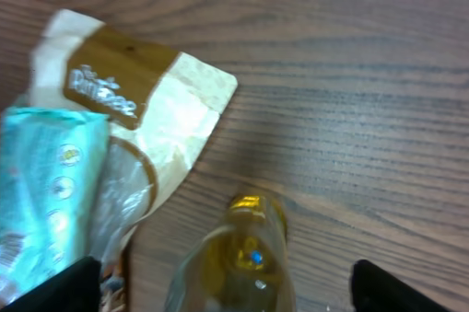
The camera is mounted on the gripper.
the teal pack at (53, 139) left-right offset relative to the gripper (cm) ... left: 10
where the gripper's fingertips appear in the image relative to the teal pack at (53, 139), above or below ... below
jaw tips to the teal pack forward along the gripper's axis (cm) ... 9
